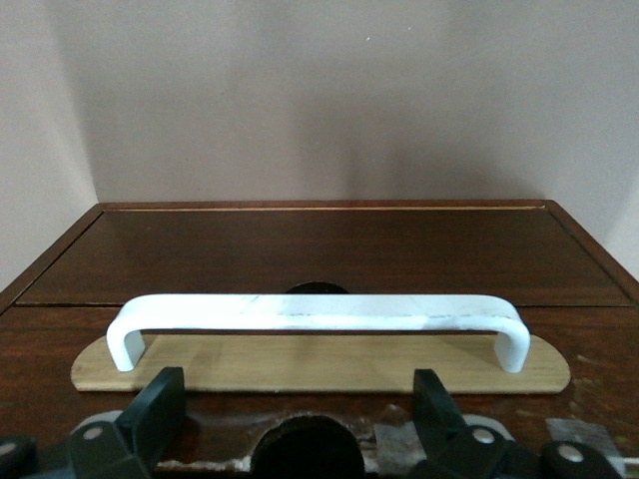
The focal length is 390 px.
The camera sees pixel (349,393) at a depth of 15.0 centimeters.
Of the white handle near (317,317) and the drawer near (319,270), nearest the camera position is the white handle.
Checking pixel (537,256) against pixel (160,186), the farther from the camera turns out to be pixel (160,186).
Pixel (251,305) is at a depth of 14.4 centimeters.
The camera sees pixel (506,49) at a depth of 23.5 centimeters.
The depth of pixel (319,321) is 13.9 centimeters.
The distance from the drawer near (319,270) to the white handle near (317,317) is 8.3 centimeters.
The straight-line distance between pixel (214,19) and pixel (537,256) is 24.0 centimeters.
